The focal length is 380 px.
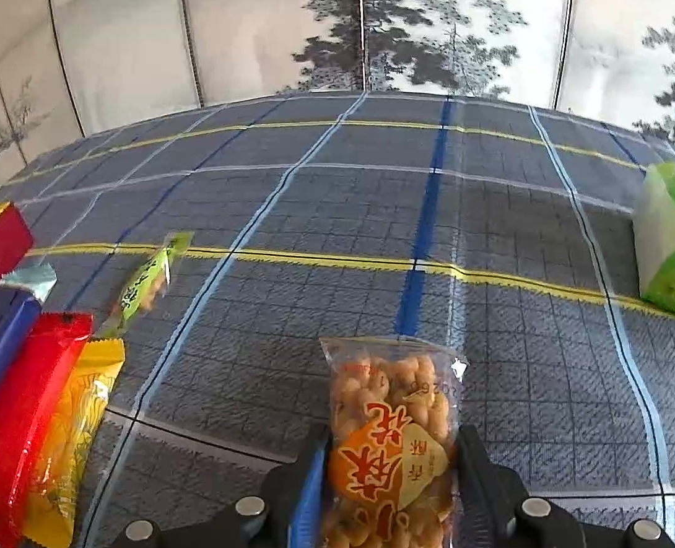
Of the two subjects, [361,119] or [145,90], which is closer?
[361,119]

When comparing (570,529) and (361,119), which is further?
(361,119)

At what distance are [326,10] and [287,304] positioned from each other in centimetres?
86.6

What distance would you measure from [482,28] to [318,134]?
26.69 inches

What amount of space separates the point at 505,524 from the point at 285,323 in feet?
0.410

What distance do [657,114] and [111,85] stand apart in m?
1.582

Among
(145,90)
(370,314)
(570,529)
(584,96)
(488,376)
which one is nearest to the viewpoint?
(570,529)

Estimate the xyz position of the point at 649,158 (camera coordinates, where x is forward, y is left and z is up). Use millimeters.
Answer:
(306, -337, 149)

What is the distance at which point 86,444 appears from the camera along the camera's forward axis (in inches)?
4.93

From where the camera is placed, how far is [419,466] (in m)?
0.090

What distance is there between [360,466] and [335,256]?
123mm

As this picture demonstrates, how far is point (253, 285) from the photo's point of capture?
19.0cm

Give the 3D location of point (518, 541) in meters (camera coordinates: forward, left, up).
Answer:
(0.056, -0.035, -0.053)

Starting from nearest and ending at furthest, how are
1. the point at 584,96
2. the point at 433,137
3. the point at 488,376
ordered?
the point at 488,376 < the point at 433,137 < the point at 584,96

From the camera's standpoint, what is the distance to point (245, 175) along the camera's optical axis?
0.291 m

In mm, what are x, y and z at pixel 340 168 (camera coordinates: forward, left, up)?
(280, -1, 79)

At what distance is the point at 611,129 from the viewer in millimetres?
370

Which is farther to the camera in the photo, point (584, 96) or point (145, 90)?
point (145, 90)

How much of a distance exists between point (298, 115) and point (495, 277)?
31.7 cm

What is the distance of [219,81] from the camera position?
37.48 inches

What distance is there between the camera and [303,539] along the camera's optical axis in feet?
0.223

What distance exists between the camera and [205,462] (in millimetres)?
120

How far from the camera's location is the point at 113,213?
0.943 feet
